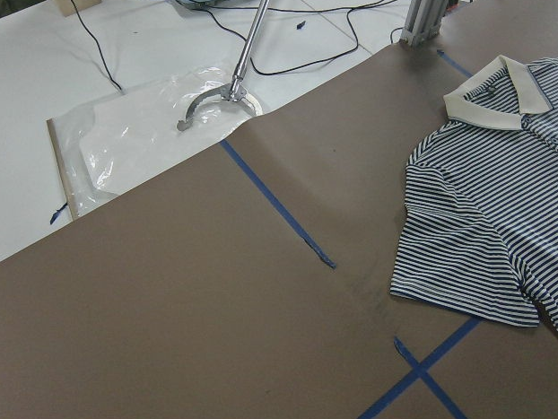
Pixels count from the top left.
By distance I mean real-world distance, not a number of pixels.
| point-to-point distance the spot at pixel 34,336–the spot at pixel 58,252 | 11 centimetres |
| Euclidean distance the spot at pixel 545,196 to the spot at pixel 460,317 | 22 centimetres |
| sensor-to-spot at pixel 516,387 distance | 44 centimetres |
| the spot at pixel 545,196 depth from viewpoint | 56 centimetres |
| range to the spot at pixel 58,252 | 53 centimetres |
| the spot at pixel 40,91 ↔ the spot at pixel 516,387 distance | 92 centimetres |
